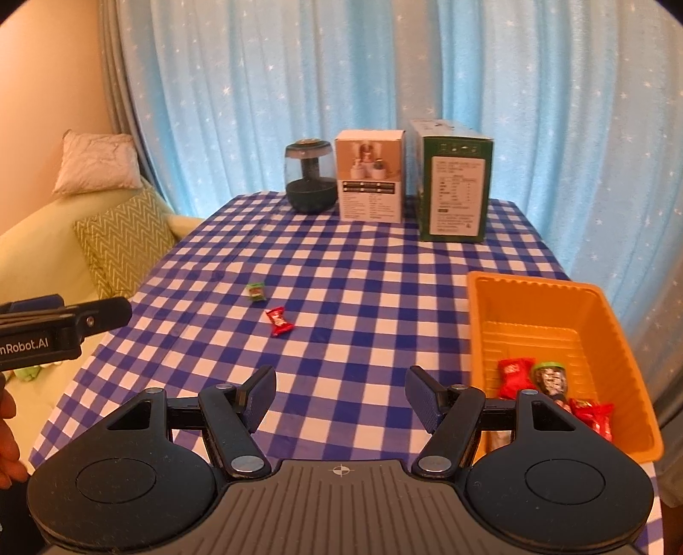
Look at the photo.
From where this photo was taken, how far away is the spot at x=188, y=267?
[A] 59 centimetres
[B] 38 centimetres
A
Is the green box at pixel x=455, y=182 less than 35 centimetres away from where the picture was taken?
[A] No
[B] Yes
A
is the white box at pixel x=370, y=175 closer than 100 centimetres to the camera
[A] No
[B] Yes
B
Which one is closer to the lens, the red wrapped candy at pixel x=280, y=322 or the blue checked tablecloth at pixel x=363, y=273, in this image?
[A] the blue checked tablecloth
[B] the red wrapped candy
B
